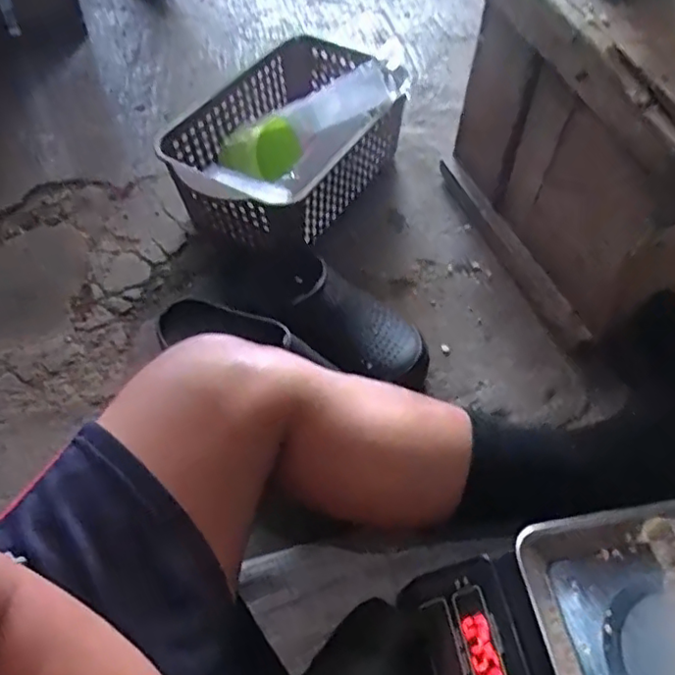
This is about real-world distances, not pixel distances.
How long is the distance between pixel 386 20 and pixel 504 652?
105.5 centimetres

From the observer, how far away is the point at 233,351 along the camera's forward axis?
0.517 metres

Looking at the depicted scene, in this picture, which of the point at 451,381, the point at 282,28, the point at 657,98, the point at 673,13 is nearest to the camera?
the point at 657,98

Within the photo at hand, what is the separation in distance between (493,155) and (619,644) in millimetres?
551

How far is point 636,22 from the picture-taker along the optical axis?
533mm

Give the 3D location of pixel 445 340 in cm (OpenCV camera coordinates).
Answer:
(12.9, 0.4, 72.0)

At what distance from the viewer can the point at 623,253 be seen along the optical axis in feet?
1.923

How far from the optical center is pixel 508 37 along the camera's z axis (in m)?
0.645

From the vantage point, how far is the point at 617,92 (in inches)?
20.17

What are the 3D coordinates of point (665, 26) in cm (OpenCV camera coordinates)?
(28.8, -27.2, 53.0)

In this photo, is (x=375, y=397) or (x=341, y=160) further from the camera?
(x=341, y=160)

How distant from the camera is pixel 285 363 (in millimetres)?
529

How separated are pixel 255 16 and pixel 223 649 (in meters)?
1.097

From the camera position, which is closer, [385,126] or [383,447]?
[383,447]

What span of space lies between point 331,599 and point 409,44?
3.061 ft

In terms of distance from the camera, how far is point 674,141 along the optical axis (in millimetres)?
467

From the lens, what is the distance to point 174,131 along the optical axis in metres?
0.782

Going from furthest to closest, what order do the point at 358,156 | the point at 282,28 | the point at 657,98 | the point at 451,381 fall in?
the point at 282,28
the point at 358,156
the point at 451,381
the point at 657,98

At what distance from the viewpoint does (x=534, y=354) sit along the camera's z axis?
70.2cm

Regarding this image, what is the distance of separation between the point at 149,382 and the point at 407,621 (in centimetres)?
28.5

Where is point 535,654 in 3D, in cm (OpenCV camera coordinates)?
(14.9, 23.9, 45.5)

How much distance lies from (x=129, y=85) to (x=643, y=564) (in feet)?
3.315
